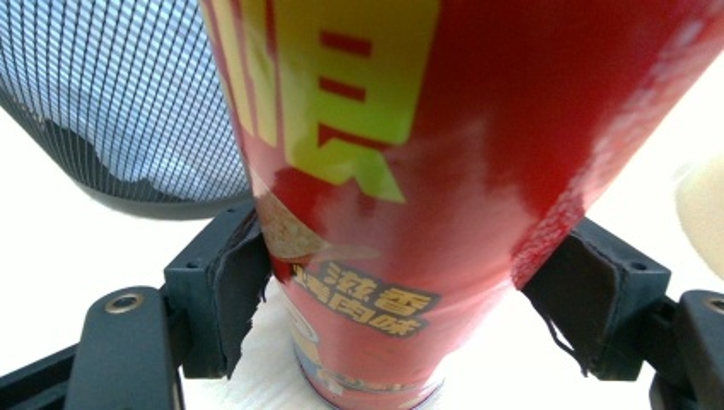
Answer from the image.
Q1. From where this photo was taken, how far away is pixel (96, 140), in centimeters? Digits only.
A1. 16.4

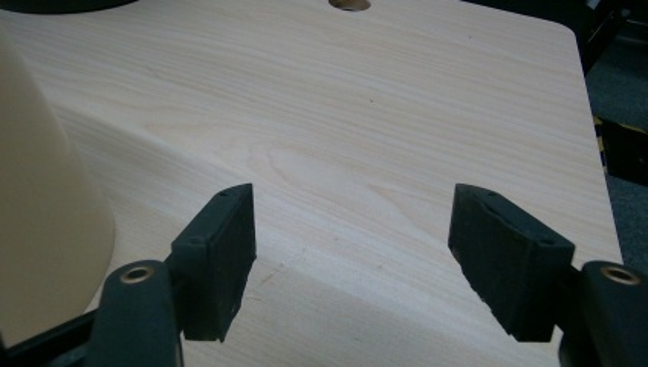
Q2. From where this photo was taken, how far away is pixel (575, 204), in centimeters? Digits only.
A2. 20.8

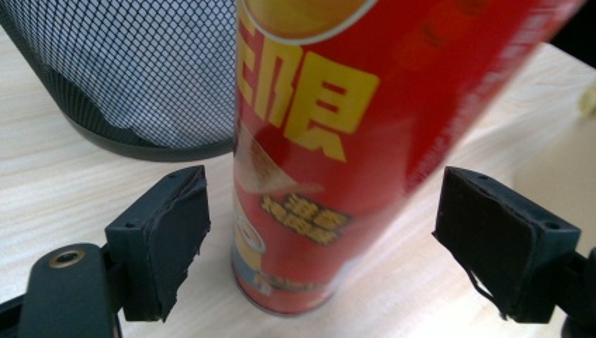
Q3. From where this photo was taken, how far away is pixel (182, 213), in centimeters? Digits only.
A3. 7.7

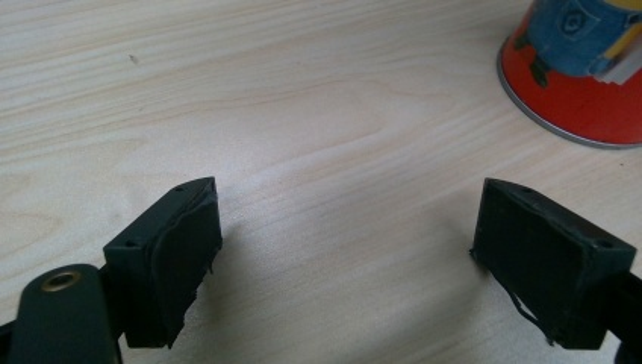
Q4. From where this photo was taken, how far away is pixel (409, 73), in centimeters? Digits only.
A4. 13.8

